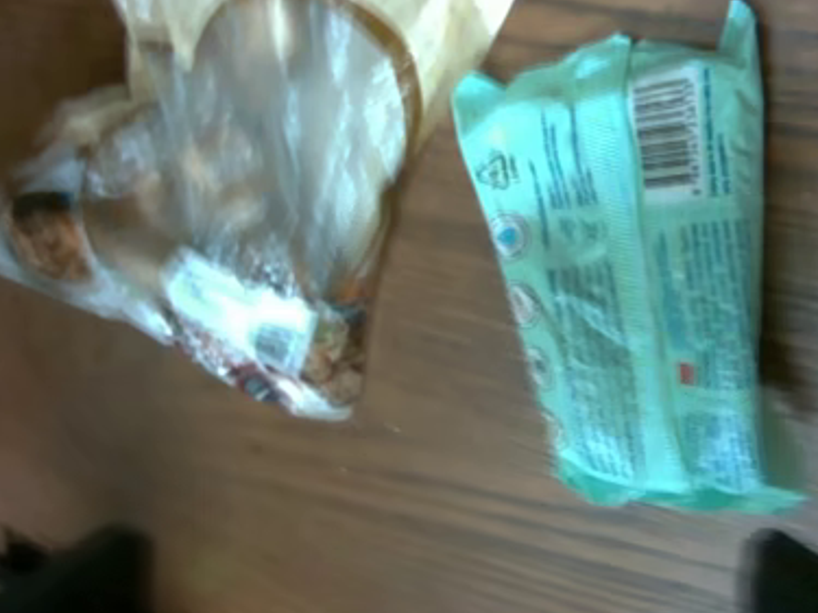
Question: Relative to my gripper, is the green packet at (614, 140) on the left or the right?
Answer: Confirmed: right.

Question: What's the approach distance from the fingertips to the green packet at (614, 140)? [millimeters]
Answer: It's 100 mm.

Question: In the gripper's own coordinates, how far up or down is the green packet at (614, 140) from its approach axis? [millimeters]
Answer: Shift 36 mm up.

